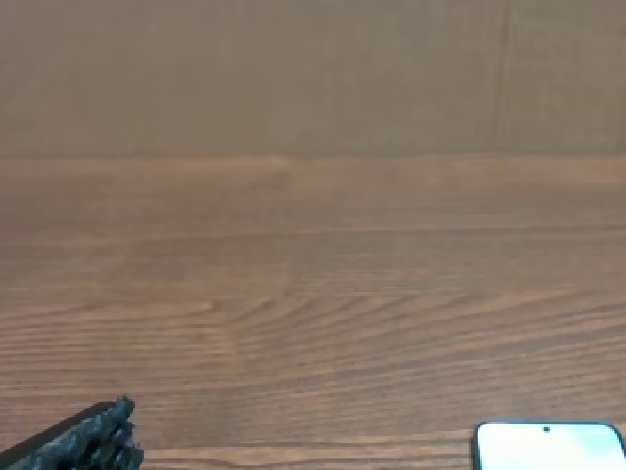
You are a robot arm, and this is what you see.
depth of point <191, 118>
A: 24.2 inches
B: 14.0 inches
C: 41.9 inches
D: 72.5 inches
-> A
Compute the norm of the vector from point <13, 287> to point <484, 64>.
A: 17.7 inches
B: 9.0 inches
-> A
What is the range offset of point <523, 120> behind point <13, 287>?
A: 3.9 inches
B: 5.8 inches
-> B
